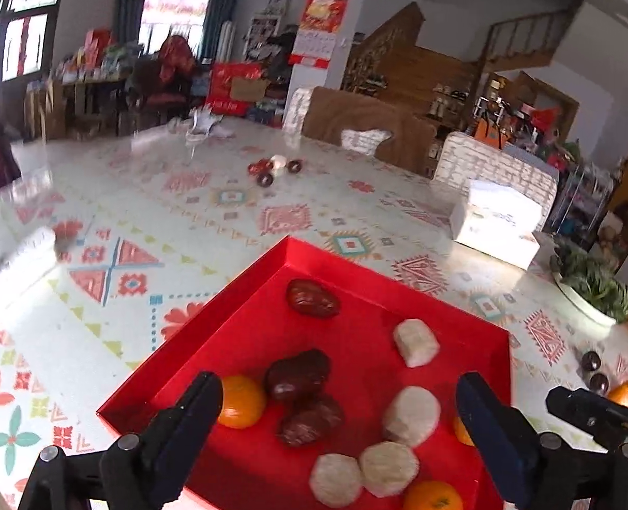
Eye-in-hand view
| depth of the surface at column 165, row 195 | 16.3 inches |
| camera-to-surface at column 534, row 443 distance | 2.2 inches |
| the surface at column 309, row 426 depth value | 6.5 inches |
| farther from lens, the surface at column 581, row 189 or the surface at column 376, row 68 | the surface at column 376, row 68 |
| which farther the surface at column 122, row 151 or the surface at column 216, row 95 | the surface at column 216, row 95 |
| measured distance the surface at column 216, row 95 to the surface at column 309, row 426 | 114.9 inches |
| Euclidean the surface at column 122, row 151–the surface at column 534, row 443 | 28.3 inches |
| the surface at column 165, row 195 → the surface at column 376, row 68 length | 160.1 inches |
